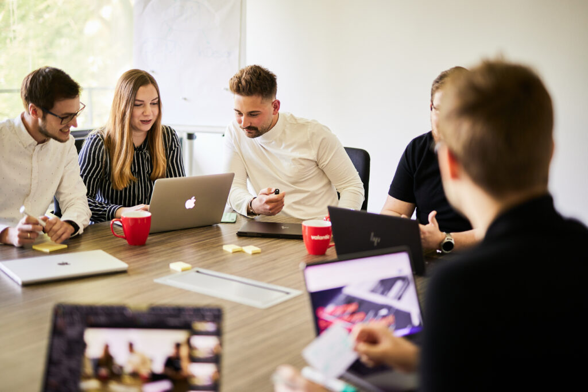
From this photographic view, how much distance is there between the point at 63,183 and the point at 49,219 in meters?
0.44

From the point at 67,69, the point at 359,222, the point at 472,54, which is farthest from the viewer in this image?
the point at 67,69

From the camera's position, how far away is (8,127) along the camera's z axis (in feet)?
6.48

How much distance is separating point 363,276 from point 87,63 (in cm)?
378

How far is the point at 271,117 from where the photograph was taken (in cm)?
253

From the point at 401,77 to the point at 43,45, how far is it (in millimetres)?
2514

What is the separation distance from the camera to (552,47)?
3062 millimetres

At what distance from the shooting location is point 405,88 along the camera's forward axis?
358cm

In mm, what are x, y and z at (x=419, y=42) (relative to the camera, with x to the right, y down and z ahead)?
(825, -1012, 3486)

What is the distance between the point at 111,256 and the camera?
5.05 feet

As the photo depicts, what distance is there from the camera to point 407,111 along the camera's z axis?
11.8 feet

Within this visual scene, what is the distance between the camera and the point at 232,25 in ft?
12.3

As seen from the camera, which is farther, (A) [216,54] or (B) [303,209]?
(A) [216,54]

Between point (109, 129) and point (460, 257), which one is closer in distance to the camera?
point (460, 257)

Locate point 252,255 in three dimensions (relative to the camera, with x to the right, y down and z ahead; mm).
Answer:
(-127, 184, 1634)

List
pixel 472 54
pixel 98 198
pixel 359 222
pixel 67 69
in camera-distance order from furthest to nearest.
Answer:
pixel 67 69 > pixel 472 54 > pixel 98 198 > pixel 359 222

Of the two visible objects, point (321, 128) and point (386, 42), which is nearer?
point (321, 128)

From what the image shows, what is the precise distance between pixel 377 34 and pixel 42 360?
3.20 metres

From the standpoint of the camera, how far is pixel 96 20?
13.7 ft

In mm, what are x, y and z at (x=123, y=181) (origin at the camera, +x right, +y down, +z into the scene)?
(-741, -62, 2299)

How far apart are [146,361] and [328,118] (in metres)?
3.34

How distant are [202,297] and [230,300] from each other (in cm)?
7

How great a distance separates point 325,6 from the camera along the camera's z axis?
385 cm
